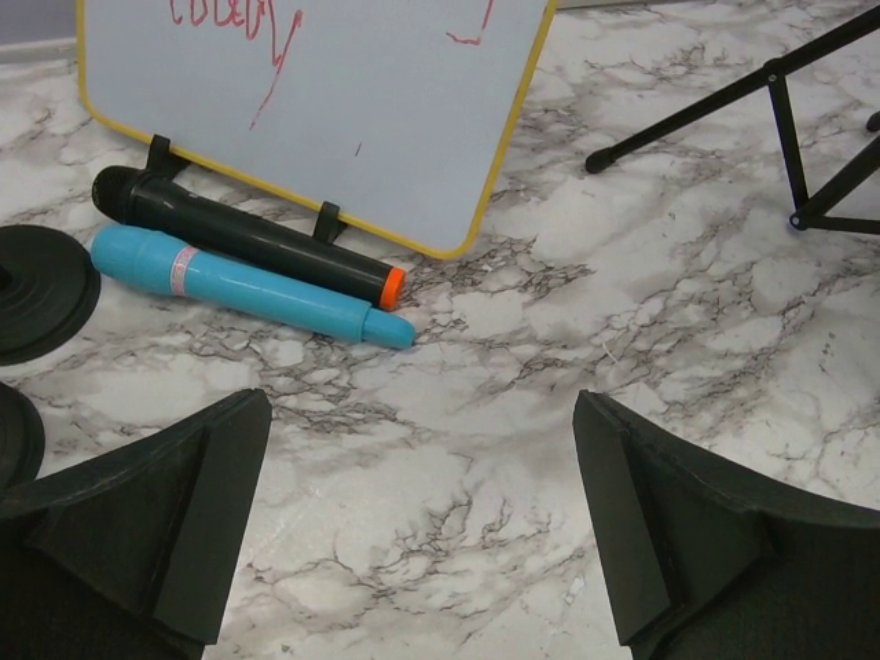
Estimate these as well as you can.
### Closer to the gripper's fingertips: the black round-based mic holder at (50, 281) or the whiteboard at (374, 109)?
the whiteboard

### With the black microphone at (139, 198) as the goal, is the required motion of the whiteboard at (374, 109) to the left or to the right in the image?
left

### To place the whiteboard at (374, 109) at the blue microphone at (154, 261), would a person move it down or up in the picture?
down

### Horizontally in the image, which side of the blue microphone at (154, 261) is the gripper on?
right

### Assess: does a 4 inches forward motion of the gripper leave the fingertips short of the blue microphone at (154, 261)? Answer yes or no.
yes

